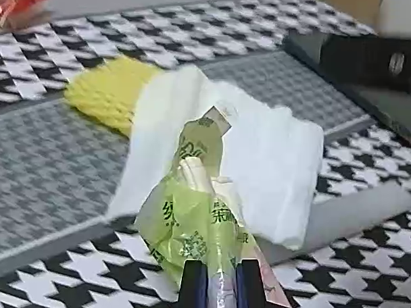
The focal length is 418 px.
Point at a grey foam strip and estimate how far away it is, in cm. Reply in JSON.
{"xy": [359, 211], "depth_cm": 21.0}
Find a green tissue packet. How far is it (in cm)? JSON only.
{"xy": [183, 222], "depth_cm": 12.6}
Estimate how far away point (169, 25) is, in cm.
37.0
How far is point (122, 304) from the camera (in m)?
0.159
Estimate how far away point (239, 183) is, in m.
0.203
